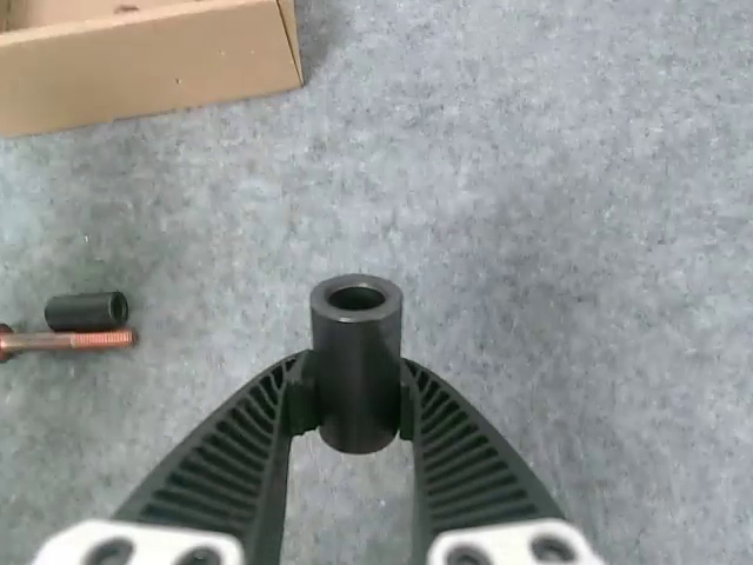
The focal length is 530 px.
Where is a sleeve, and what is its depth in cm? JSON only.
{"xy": [355, 336], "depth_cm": 11.2}
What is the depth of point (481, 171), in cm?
30.0
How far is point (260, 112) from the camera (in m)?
0.32
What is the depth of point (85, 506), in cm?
24.9
